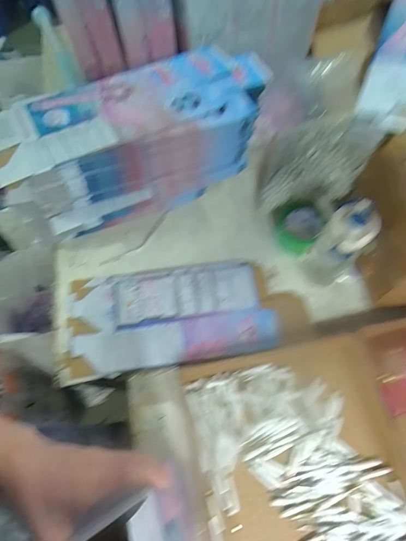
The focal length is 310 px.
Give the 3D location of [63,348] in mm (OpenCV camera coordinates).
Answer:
(-285, 160, 643)

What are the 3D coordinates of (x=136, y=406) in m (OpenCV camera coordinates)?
(-0.129, 0.264, 0.613)

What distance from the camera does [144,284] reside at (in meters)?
0.697

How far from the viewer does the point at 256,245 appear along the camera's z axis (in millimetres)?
741

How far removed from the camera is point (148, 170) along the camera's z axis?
0.612m

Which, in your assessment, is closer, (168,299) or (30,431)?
(30,431)

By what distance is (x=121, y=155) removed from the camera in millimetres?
552

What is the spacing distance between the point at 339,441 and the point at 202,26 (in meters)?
0.990

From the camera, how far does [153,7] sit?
0.678 meters

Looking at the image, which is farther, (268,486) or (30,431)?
(268,486)

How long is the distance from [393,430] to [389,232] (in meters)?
0.360

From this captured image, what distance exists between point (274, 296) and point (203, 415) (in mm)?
284

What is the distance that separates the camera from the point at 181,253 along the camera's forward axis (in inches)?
29.14

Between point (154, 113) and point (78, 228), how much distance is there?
0.261 metres

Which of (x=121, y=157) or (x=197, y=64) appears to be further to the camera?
(x=197, y=64)

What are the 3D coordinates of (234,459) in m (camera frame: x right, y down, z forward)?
(0.056, 0.336, 0.559)

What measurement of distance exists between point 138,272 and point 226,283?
20.1 centimetres

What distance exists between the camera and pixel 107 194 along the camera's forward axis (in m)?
0.620

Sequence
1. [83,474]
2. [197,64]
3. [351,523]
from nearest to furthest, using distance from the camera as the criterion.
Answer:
[83,474], [351,523], [197,64]

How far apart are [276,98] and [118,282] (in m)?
0.704

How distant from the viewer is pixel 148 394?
24.36 inches

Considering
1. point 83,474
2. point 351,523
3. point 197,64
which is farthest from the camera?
point 197,64

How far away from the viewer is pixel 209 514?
535mm
